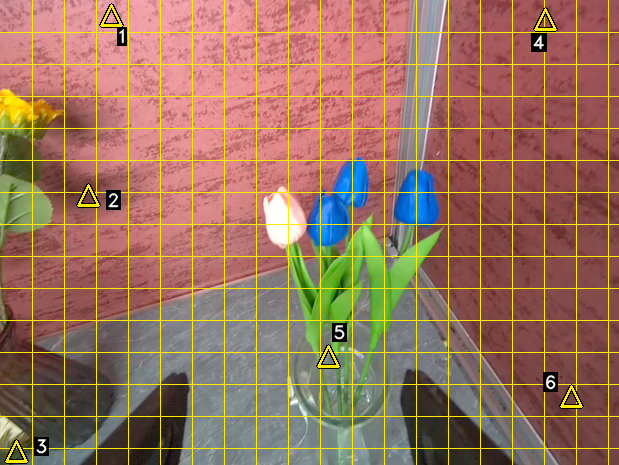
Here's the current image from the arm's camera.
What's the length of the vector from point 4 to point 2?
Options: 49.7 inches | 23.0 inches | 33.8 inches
23.0 inches

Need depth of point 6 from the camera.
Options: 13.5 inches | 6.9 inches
13.5 inches

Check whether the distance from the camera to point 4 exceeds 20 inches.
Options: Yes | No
No

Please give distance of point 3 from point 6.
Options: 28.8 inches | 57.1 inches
28.8 inches

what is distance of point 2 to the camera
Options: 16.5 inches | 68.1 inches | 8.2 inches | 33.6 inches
16.5 inches

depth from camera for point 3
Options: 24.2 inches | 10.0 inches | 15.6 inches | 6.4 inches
15.6 inches

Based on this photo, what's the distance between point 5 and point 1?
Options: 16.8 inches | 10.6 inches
16.8 inches

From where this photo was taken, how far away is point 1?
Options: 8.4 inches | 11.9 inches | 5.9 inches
11.9 inches

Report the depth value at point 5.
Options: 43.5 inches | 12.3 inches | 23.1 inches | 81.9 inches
12.3 inches

